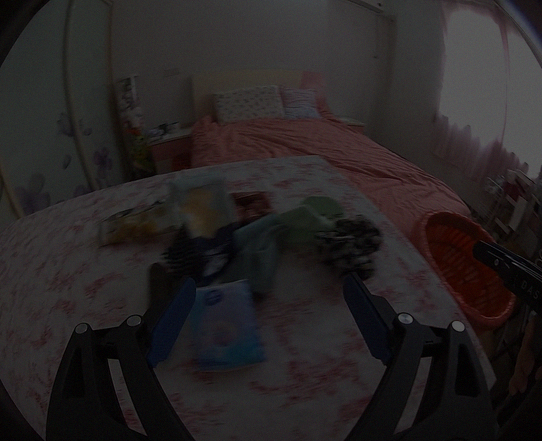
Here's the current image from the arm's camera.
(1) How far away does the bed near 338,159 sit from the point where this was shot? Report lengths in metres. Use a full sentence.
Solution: The bed near 338,159 is at a depth of 1.186 m.
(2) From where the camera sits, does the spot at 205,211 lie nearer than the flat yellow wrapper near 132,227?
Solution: Yes.
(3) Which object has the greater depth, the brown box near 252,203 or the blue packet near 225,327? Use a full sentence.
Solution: From the camera's viewpoint, the farther of the brown box near 252,203 and the blue packet near 225,327 is the brown box.
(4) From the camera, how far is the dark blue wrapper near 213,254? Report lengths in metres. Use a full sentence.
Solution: From the lens, the dark blue wrapper near 213,254 is about 0.188 m away.
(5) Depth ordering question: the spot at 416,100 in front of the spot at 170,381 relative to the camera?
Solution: No.
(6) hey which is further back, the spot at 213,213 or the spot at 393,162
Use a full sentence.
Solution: Between the spot at 213,213 and the spot at 393,162, the greater distance from the camera belongs to the spot at 393,162.
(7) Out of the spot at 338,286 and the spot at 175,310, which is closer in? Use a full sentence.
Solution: Measured from the camera, the closer of the spot at 338,286 and the spot at 175,310 is the spot at 175,310.
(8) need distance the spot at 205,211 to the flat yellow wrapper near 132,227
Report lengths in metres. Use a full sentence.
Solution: The distance of the spot at 205,211 from the flat yellow wrapper near 132,227 is about 0.150 m.
